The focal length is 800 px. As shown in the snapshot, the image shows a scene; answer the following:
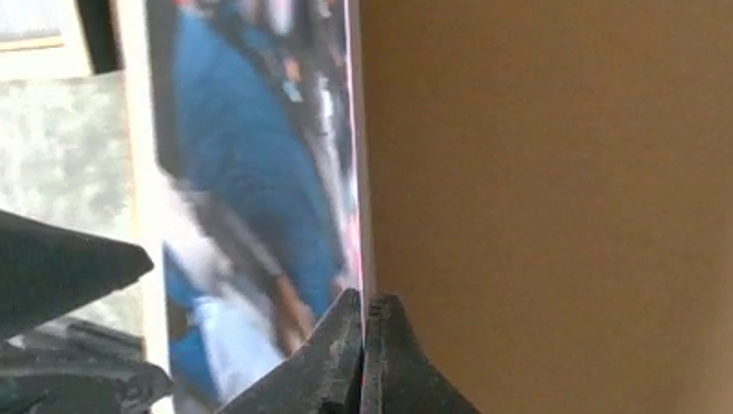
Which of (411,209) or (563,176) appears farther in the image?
(411,209)

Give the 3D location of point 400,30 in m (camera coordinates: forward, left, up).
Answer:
(0.235, -0.010, 0.052)

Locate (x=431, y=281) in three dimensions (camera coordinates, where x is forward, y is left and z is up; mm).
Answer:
(259, -21, -24)

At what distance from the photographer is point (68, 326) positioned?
56.4 centimetres

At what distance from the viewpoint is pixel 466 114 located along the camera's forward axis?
226 millimetres

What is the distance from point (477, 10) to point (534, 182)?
49mm

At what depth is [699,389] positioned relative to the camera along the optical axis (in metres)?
0.197

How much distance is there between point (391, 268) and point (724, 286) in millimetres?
116

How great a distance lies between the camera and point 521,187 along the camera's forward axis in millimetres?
219

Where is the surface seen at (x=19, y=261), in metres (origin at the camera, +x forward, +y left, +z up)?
(0.324, 0.139, -0.022)

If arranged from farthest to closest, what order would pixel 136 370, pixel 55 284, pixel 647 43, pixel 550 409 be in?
1. pixel 55 284
2. pixel 136 370
3. pixel 550 409
4. pixel 647 43

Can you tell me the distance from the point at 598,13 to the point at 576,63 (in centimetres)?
1.4

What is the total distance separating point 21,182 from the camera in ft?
1.798

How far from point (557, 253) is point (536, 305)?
0.063 ft

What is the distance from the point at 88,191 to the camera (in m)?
0.465

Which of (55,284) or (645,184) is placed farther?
(55,284)

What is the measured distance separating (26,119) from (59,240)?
20.7cm

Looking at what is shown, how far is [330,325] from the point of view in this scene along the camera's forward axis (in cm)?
12.1

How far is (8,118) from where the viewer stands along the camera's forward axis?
528mm

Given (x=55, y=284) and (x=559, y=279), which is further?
(x=55, y=284)

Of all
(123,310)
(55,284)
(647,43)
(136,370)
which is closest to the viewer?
(647,43)

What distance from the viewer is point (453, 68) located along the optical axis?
224 millimetres

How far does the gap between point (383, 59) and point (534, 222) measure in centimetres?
6.9
